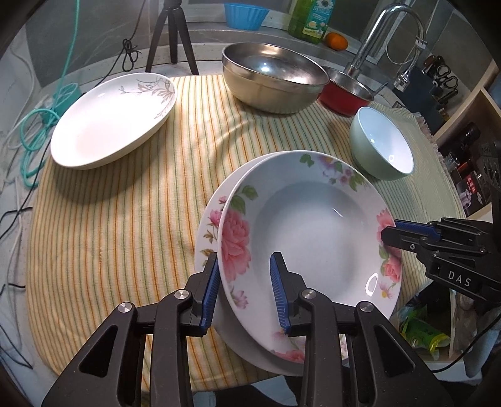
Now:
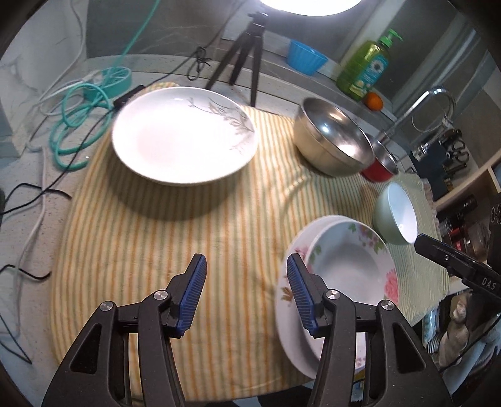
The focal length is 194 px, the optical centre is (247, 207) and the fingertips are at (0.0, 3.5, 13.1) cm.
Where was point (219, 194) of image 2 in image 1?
[142, 163]
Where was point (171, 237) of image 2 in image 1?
[100, 217]
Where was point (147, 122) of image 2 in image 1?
[82, 122]
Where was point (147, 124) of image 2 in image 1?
[82, 124]
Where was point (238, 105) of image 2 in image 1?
[162, 76]
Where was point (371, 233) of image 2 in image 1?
[340, 164]
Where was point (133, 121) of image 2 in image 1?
[69, 126]
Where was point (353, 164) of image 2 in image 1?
[300, 90]
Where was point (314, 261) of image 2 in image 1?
[244, 208]
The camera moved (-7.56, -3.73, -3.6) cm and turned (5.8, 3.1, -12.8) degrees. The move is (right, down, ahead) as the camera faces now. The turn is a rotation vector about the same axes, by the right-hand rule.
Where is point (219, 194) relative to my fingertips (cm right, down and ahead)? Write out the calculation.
Same point in image 1: (142, 163)
Lens distortion: too large to triangulate
Estimated depth ~ 21.0 cm
Right of the camera = (x - centre x) * depth / focal length = (219 - 247) * 21.0 / 194 = -3.0 cm
Down from the camera = (y - centre y) * depth / focal length = (194 - 207) * 21.0 / 194 = -1.4 cm
From the fingertips = (right, down, depth) - fingertips = (-3.0, -1.4, 21.0) - (0.0, 3.5, 13.1) = (-3.0, -4.9, 7.9) cm
Between the fingers? no
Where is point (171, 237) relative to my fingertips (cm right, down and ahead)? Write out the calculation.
Same point in image 1: (100, 217)
Lens distortion: too large to triangulate
Estimated depth ~ 17.3 cm
Right of the camera ~ -7.3 cm
Down from the camera ~ 2.8 cm
From the fingertips = (right, down, depth) - fingertips = (-7.3, 2.8, 17.3) - (0.0, 3.5, 13.1) = (-7.3, -0.7, 4.2) cm
Between the fingers? no
